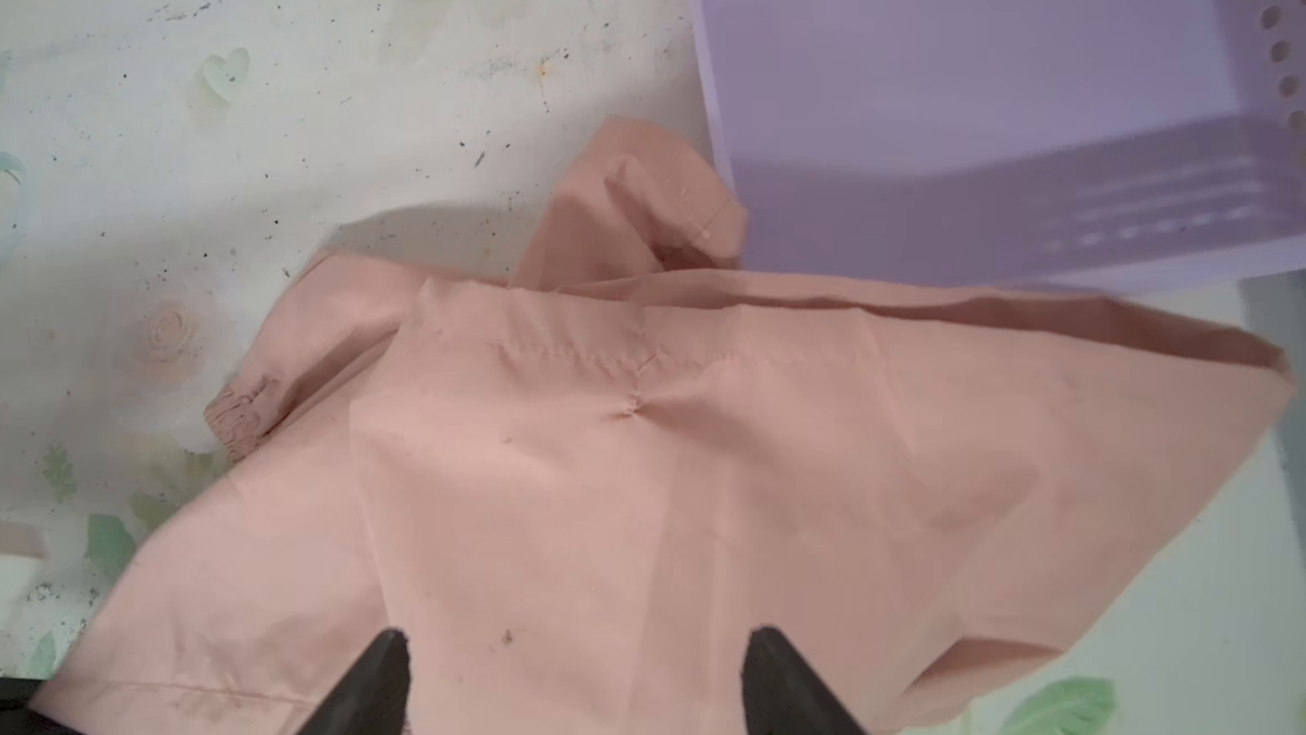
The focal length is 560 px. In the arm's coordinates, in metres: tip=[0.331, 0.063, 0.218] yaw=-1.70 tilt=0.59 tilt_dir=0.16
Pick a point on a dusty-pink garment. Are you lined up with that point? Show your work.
Dusty-pink garment: pixel (633, 454)
Spot straight below the gripper: (632, 508)
Gap right in the image: about 0.001 m
Gap up in the image: about 0.020 m
Image right, in the arm's axes = (cos(yaw), sin(yaw)) = (cos(-1.70), sin(-1.70)) = (-0.129, -0.992)
Image up, in the arm's axes = (-sin(yaw), cos(yaw)) = (0.992, -0.129)
Move = gap right * image right + gap up * image up = 0.001 * (-0.129, -0.992) + 0.020 * (0.992, -0.129) = (0.020, -0.004) m
New position = tip + move = (0.331, 0.063) + (0.020, -0.004) = (0.351, 0.059) m
Distance to move = sqrt(0.020^2 + (-0.004)^2) = 0.02040 m
Lined up (within 0.02 m)? 0.02040 >= 0.02, so no
